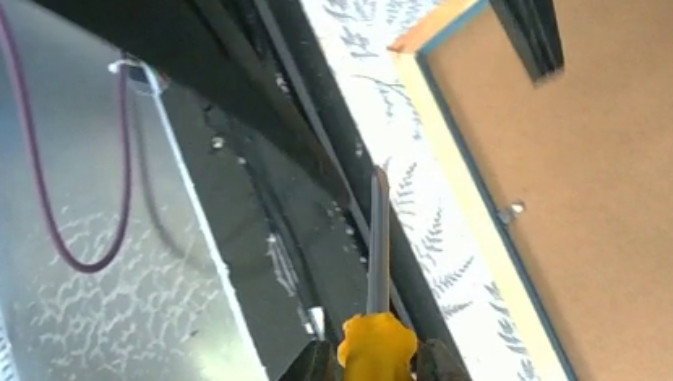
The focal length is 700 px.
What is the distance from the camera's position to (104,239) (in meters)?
0.658

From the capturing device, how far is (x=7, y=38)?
2.597 ft

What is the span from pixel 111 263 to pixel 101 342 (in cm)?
7.5

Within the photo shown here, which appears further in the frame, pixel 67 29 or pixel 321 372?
pixel 67 29

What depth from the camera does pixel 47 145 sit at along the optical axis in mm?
732

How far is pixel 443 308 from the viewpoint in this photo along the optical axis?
428 mm

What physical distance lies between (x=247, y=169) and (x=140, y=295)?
0.550 ft

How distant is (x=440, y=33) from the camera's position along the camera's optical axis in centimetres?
42.8

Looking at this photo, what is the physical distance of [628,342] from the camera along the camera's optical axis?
345mm

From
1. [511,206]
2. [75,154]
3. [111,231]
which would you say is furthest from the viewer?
[75,154]

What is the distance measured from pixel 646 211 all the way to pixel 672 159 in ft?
0.092

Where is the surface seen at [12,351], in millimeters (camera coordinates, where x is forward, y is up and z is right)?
(752, -172, -345)

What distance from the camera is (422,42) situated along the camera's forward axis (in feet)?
1.418

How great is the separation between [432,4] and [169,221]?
285 mm

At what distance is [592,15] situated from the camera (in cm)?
37.5

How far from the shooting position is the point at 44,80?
0.743 metres

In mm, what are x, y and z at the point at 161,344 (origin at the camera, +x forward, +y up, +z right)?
(595, -132, -148)

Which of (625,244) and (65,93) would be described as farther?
(65,93)

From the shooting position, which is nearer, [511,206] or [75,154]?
[511,206]

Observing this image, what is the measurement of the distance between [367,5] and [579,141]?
18.4cm

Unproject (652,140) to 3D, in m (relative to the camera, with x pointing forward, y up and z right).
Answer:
(0.348, 0.025, 0.159)

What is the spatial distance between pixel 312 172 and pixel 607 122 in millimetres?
224

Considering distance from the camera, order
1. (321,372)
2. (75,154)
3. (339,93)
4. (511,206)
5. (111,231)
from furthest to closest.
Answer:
(75,154) > (111,231) > (339,93) > (511,206) > (321,372)
